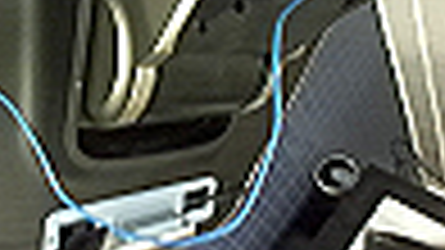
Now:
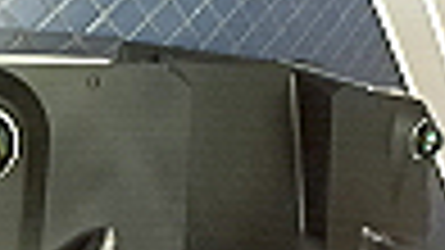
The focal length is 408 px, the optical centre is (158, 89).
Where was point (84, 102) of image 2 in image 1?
out of view
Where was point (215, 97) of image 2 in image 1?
out of view
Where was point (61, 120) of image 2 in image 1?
out of view
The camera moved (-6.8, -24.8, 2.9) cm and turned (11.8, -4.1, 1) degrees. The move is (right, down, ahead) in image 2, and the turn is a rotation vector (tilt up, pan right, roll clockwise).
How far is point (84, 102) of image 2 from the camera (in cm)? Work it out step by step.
Same point in image 1: out of view, so can't triangulate
Depth by eye ≈ 31.4 cm
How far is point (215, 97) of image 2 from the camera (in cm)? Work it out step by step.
Same point in image 1: out of view, so can't triangulate
Depth by eye ≈ 44.6 cm
